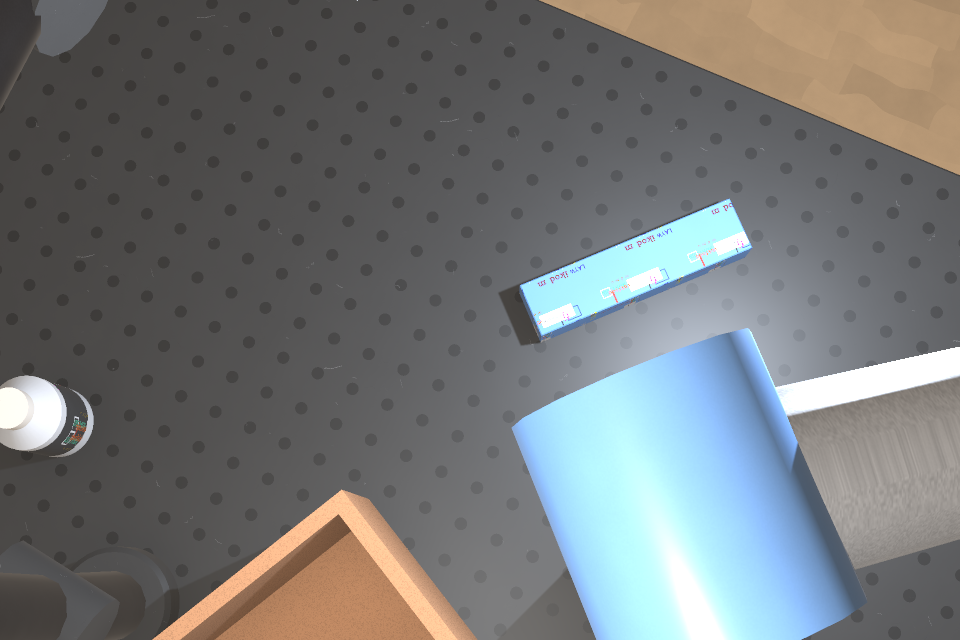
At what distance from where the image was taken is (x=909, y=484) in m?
0.50

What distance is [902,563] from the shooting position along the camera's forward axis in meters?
1.08

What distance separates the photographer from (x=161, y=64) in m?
1.17

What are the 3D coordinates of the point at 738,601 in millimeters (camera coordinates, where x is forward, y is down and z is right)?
(454, 92, 84)

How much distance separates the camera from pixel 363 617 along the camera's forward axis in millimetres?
1086

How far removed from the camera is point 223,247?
1.14m

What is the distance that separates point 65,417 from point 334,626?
0.855 ft

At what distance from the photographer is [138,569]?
41.94 inches

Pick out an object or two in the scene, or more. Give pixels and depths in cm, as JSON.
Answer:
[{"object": "box", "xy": [635, 270], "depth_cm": 108.9}]

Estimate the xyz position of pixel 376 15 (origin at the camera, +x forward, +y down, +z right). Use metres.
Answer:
(1.170, -0.255, -0.087)

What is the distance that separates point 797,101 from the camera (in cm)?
191.0

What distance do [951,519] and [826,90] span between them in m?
1.48

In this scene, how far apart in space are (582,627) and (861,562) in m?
0.59

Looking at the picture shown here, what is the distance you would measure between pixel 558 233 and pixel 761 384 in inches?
25.87

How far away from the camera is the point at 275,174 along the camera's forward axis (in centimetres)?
115.0

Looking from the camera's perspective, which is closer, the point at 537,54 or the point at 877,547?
the point at 877,547

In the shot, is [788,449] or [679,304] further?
[679,304]

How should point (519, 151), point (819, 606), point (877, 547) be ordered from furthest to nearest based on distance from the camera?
point (519, 151), point (877, 547), point (819, 606)
